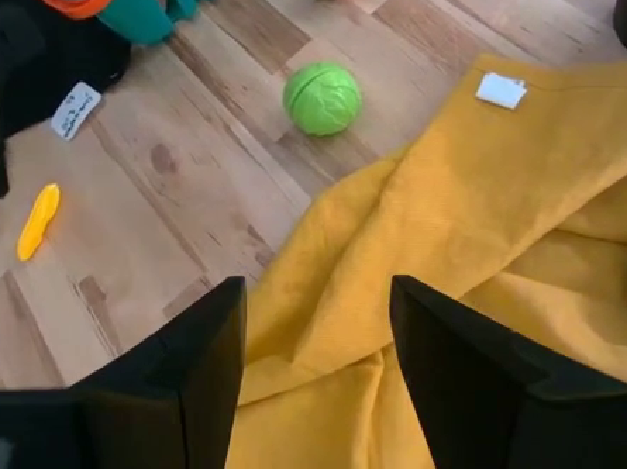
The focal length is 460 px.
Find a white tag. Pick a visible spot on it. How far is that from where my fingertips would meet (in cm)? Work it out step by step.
Where the fingertips would meet: pixel (326, 294), depth ≈ 10.9 cm
White tag: pixel (79, 103), depth ≈ 40.7 cm
Forward = object depth - fingertip depth = 40.7 - 10.9 = 29.8 cm
Right of the fingertips ≈ -19.1 cm
Down from the fingertips ≈ -11.9 cm
Distance = √(forward² + right² + down²) = √(29.8² + (-19.1)² + (-11.9)²) = 37.3 cm
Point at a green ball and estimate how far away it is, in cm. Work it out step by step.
Position in the image: (323, 100)
Opposite edges: (296, 72), (349, 125)
Apparent size = √((349 - 296)² + (125 - 72)²) = 75 px
Actual size ≈ 5.0 cm
Distance from the camera = focal length · actual size / apparent size = 460 · 5.0 / 75 = 30.7 cm
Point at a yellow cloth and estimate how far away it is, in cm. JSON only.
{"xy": [505, 210], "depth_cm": 26.1}
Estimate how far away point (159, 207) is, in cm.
35.2
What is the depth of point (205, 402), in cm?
7.0
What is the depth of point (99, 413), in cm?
3.9
